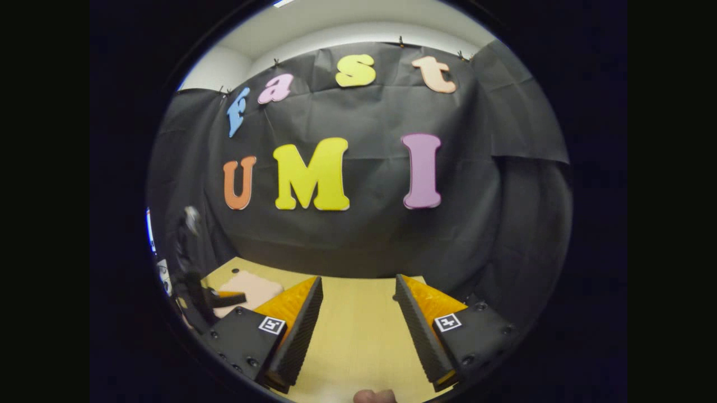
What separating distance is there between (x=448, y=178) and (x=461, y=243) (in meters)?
0.325

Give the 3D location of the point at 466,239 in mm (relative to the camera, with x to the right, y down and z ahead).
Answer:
(483, 105, 705)

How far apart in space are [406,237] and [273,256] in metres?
0.628

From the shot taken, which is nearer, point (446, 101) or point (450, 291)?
point (446, 101)

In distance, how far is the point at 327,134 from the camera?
0.664 meters

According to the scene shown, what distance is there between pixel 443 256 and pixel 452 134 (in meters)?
0.597

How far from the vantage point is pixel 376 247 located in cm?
75.8

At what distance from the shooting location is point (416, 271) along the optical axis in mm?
772

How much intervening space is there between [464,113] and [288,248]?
1.057 m

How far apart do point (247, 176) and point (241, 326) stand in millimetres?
844

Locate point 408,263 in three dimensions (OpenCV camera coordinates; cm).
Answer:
(22.8, 22.1, 76.4)

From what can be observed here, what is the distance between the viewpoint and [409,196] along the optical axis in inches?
26.63

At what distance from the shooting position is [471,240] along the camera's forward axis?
0.701 m

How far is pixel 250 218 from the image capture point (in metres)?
0.769

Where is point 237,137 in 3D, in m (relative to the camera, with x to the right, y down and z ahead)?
(-0.579, -0.448, 0.671)

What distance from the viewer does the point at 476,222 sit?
2.230 feet

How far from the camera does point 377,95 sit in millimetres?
603

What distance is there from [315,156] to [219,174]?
543mm

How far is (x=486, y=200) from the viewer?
2.152 feet
